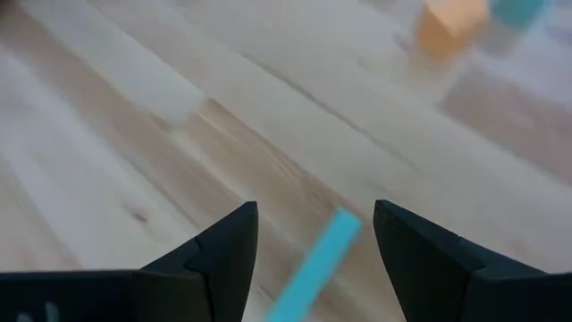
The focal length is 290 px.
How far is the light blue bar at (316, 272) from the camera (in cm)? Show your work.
Actual size ≈ 1.5 cm
Opposite edges: (304, 264), (327, 279)
Size in pixels = √((327 − 304)² + (279 − 264)²) = 27 px
Distance from the camera = focal length × actual size / size in pixels = 290 × 1.5 / 27 = 16.1 cm
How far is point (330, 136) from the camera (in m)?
0.21
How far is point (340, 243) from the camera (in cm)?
15.8
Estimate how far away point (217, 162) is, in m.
0.21
